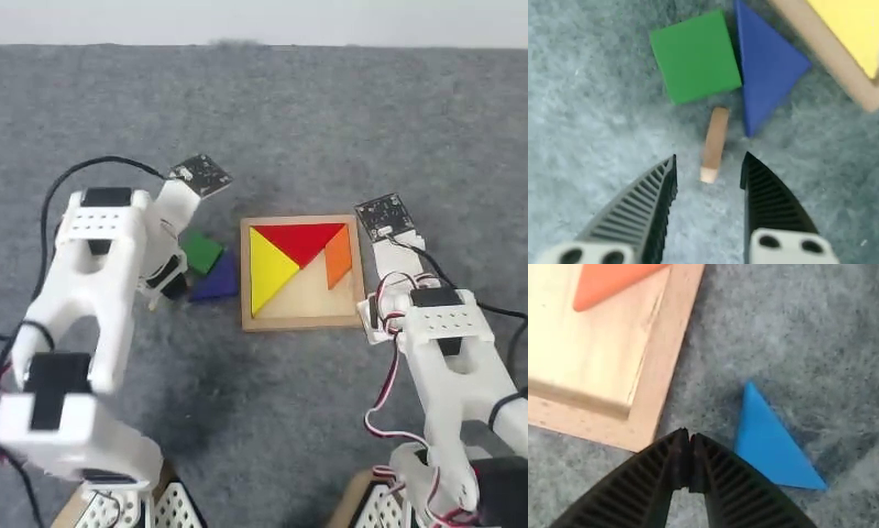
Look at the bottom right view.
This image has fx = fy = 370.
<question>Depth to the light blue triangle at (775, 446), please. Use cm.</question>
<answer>Around 12.8 centimetres.</answer>
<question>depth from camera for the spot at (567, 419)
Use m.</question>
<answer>Roughly 0.122 metres from the viewpoint.</answer>
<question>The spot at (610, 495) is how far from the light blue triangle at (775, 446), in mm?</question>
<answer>It comes to 59 millimetres.</answer>
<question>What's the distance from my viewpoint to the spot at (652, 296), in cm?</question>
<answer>12.3 centimetres from the camera.</answer>
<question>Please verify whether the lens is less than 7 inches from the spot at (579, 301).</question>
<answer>Yes</answer>
